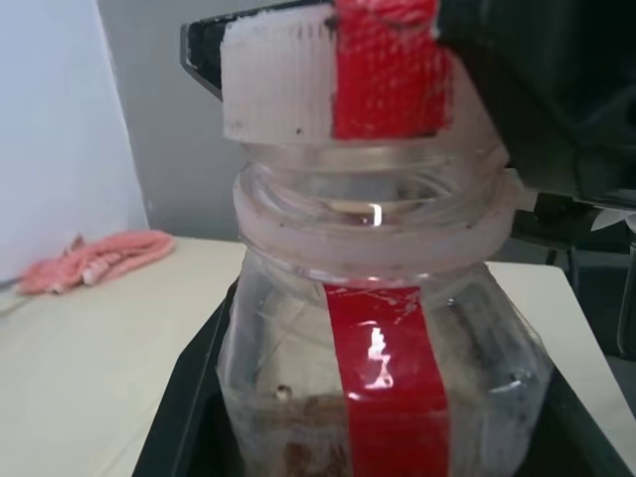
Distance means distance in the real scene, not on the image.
Measure the straight-line distance from point (x=122, y=152) to point (x=117, y=133). A rough figure will do. Say it as you would aloud.
=> thirty-seven millimetres
Seen from the camera, which is farther off, point (x=617, y=135) or point (x=122, y=152)?
=> point (x=122, y=152)
Straight-line distance, point (x=263, y=61) to point (x=617, y=135)? A rough figure will do. Say it as you would aloud.
=> fifty-six millimetres
is point (x=117, y=133) further away than 560 millimetres from cam
Yes or no?
=> yes
How far is point (x=583, y=425) from me, looking through this camera? A rough figure will do. Say it as you would aloud.
=> sixty millimetres
Estimate the true distance between point (x=171, y=399) and point (x=583, y=425). A rough figure will do. Say it as you would aloud.
=> sixty-four millimetres
